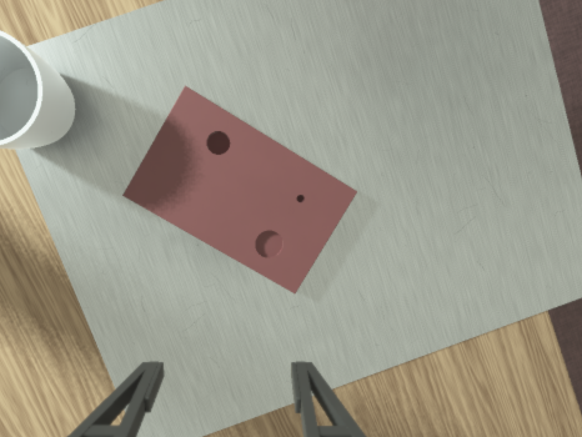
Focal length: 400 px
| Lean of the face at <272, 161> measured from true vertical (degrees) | 90° |
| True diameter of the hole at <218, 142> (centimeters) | 2 centimetres |
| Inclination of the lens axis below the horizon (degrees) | 80° |
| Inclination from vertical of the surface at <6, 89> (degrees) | 89° |
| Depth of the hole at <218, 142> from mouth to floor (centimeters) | 1 centimetre |
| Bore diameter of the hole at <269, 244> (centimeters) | 2 centimetres |
